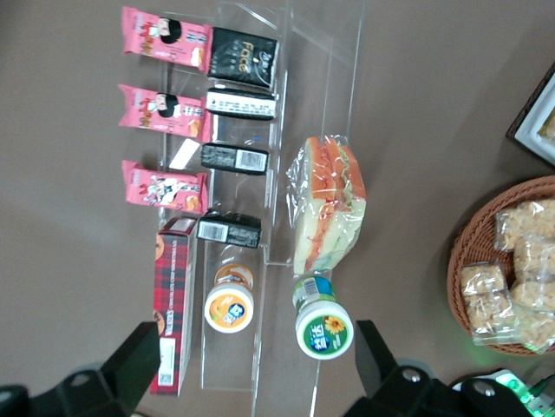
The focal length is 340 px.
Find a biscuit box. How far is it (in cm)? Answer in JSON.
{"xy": [174, 273], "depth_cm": 42.4}
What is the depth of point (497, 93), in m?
0.498
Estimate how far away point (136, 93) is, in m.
0.419
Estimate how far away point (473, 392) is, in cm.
8.8
